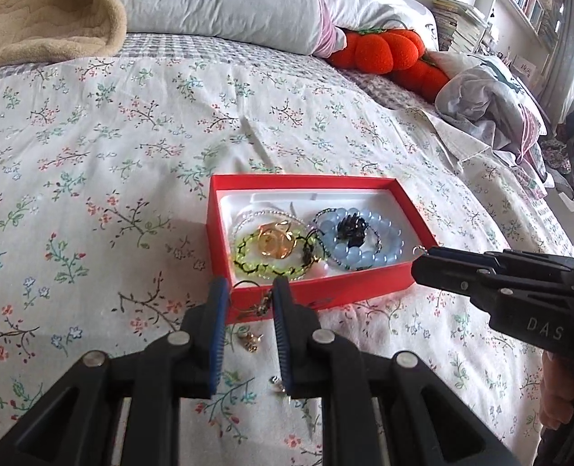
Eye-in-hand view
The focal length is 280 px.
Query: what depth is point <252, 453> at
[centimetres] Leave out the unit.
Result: 13.0
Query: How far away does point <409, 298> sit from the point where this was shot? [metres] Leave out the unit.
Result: 0.235
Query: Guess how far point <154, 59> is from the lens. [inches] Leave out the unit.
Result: 12.8
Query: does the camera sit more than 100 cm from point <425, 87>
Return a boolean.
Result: false
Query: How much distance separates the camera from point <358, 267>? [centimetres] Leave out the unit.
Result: 19.8
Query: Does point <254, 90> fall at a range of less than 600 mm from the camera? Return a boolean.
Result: true
